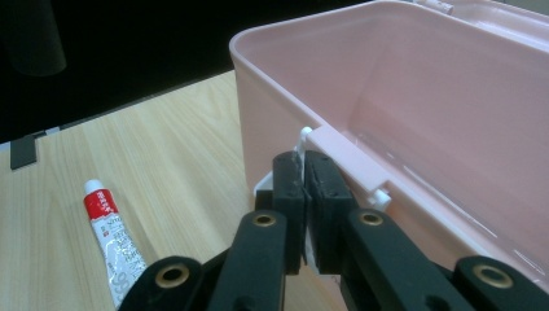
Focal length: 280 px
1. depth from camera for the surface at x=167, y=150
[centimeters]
28 centimeters
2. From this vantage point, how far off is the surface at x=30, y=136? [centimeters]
29 centimeters
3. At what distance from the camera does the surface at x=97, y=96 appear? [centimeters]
35 centimeters
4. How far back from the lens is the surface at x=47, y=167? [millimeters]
262 millimeters
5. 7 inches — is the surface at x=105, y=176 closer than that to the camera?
no
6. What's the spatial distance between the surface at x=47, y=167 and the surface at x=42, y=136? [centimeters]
5 centimeters
